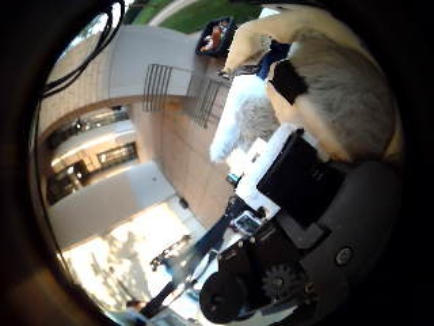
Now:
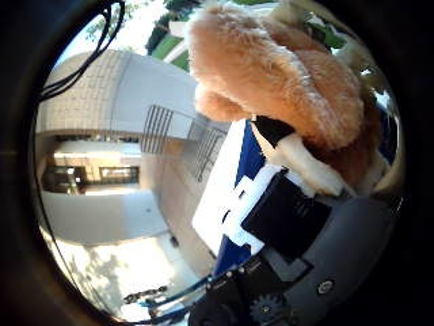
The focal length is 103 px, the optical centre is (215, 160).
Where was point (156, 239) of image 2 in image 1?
[166, 204]
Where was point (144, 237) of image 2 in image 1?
[154, 205]
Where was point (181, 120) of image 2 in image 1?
[180, 75]
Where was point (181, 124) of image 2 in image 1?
[180, 79]
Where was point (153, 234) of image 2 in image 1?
[163, 200]
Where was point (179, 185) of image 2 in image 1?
[181, 145]
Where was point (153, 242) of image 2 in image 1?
[164, 207]
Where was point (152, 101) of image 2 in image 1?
[149, 61]
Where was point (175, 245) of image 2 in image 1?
[185, 206]
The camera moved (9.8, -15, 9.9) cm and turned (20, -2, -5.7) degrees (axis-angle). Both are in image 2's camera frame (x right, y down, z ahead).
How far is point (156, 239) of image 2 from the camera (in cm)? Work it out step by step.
Same point in image 1: (166, 204)
Lens distortion: too large to triangulate
Depth ≈ 221.0 cm
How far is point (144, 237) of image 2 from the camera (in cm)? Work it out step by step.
Same point in image 1: (154, 205)
Lens distortion: too large to triangulate
Depth ≈ 208.2 cm
